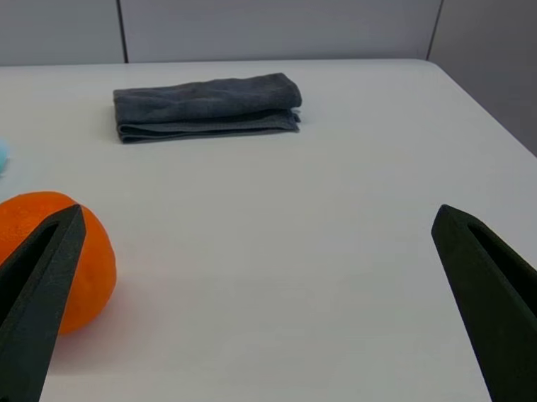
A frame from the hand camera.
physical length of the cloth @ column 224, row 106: 17.8 cm
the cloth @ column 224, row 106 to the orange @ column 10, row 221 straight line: 27.1 cm
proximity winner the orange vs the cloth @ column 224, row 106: The orange
